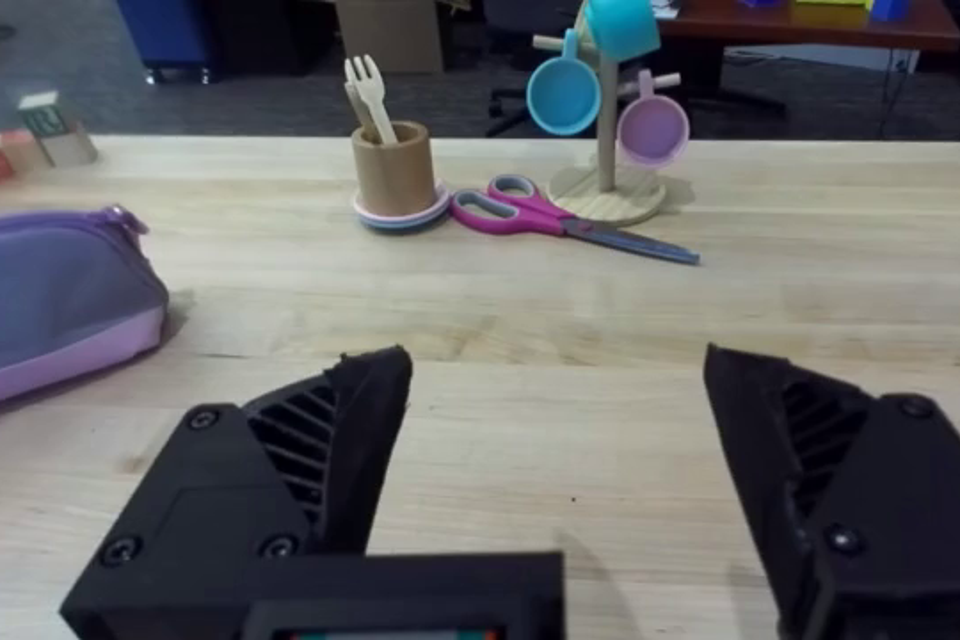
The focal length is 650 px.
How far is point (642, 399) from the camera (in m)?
0.379
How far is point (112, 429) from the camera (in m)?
0.371
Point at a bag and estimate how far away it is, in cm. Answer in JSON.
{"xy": [73, 296], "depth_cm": 38.0}
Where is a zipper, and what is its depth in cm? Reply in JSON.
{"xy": [112, 216], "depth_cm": 38.9}
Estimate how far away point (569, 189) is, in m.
0.549
